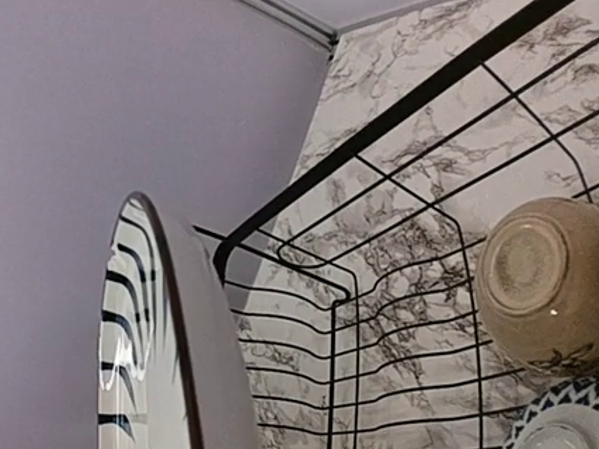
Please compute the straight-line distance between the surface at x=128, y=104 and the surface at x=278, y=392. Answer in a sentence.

My estimate is 17.7 inches.

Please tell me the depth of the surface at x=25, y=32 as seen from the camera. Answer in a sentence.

The surface at x=25, y=32 sits about 22.4 inches away.

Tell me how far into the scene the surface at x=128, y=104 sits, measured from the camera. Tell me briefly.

25.8 inches.

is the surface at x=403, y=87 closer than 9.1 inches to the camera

no

